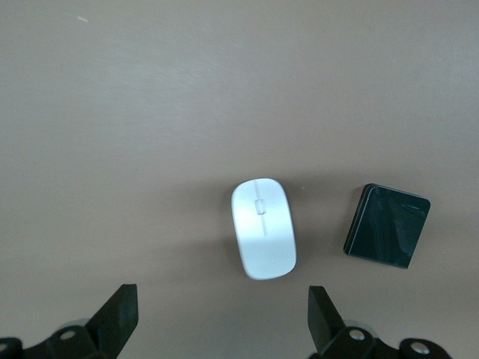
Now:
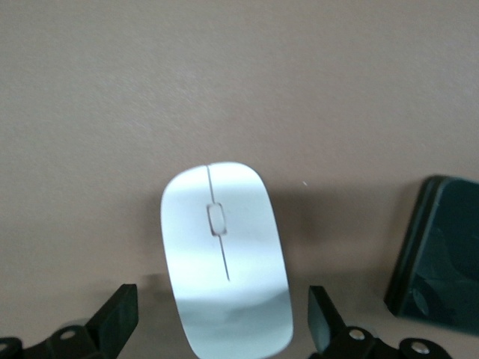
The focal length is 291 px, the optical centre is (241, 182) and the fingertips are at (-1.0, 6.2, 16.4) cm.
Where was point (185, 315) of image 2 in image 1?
[245, 247]
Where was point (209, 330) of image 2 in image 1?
[256, 255]
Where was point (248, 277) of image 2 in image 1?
[275, 232]
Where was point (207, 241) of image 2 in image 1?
[255, 217]
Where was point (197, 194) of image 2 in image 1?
[250, 195]
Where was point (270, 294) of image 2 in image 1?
[285, 239]
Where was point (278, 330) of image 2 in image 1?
[289, 255]
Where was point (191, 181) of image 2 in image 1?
[247, 188]
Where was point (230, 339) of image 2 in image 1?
[266, 259]
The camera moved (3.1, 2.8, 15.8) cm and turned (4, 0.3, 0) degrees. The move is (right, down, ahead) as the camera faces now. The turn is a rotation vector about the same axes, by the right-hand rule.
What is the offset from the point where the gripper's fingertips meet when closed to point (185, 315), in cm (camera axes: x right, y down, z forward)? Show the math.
In image 1: (245, 247)
Lens distortion: small
Corrected for the turn = (245, 247) rotated by (-4, -0.3, 0) degrees = (244, 269)
Shift in x = 244 − 185 = 59 px
Pixels from centre = 244 − 241 = 3 px
Depth = (focal length × move right − pixels from centre × move ahead) / shift = (291 × 3.1 − 3 × 15.8) / 59 = (902.1 − 47.4) / 59 = 854.7 / 59 = 14.5 cm
Right of the camera = (x − centre x) × depth / focal length = (185 − 241) × 14.5 / 291 = -2.8 cm
Down from the camera = (y − centre y) × depth / focal length = (315 − 182) × 14.5 / 291 = 6.6 cm
From the fingertips = (right, down, depth) − fingertips = (-2.8, 6.6, 14.5) − (-1.0, 6.2, 16.4) = (-1.8, 0.4, -1.9) cm
Between the fingers? yes
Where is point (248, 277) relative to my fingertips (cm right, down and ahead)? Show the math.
In image 1: (275, 232)
Lens distortion: small
Corrected for the turn = (275, 232) rotated by (-4, -0.3, 0) degrees = (274, 253)
Shift in x = 274 − 248 = 26 px
Pixels from centre = 274 − 241 = 33 px
Depth = (focal length × move right − pixels from centre × move ahead) / shift = (291 × 3.1 − 33 × 15.8) / 26 = (902.1 − 521.4) / 26 = 380.7 / 26 = 14.6 cm
Right of the camera = (x − centre x) × depth / focal length = (248 − 241) × 14.6 / 291 = 0.4 cm
Down from the camera = (y − centre y) × depth / focal length = (277 − 182) × 14.6 / 291 = 4.8 cm
From the fingertips = (right, down, depth) − fingertips = (0.4, 4.8, 14.6) − (-1.0, 6.2, 16.4) = (1.4, -1.4, -1.8) cm
Between the fingers? maybe
